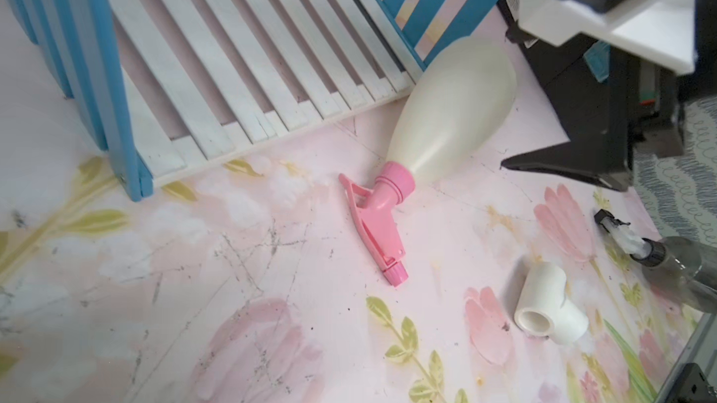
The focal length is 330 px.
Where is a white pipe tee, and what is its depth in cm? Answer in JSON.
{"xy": [549, 304], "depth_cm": 29.7}
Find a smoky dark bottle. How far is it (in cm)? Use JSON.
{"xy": [698, 273], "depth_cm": 42.4}
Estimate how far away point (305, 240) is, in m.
0.24
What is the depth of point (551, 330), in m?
0.29
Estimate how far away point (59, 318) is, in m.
0.17
